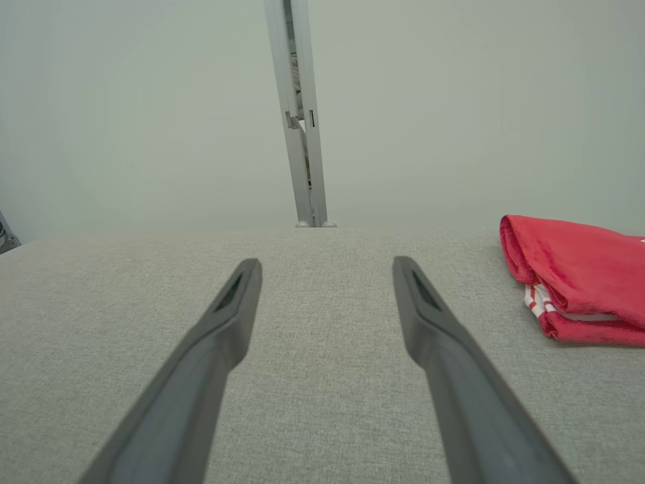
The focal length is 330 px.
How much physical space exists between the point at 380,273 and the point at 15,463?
34.0 cm

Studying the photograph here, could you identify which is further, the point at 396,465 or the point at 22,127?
the point at 22,127

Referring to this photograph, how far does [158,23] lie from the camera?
0.682 metres

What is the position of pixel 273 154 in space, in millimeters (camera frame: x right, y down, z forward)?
(-115, -207, 781)

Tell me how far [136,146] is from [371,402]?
0.869m

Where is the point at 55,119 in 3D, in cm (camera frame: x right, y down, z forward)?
(-70.6, -32.5, 83.4)

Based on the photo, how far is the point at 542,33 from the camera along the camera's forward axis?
0.582 m

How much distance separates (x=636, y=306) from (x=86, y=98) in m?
1.073

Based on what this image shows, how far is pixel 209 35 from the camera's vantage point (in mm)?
680

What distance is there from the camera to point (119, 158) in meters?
0.858

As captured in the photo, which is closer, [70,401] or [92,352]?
[70,401]

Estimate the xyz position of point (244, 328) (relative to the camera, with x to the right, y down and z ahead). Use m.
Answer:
(-0.020, 0.023, 0.087)

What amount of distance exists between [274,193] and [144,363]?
59.5 cm

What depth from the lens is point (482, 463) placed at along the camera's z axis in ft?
0.183

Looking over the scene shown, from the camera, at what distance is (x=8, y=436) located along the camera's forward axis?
233 mm

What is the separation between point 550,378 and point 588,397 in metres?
0.023

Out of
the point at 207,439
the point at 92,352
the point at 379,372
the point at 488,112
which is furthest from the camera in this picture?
the point at 488,112

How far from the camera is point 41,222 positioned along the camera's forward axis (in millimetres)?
1021

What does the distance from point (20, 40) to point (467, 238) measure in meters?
1.087

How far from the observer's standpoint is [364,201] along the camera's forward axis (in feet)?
2.611

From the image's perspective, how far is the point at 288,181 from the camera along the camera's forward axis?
2.650 feet

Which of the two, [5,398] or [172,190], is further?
[172,190]

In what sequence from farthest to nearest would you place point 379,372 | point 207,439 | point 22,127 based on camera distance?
point 22,127
point 379,372
point 207,439
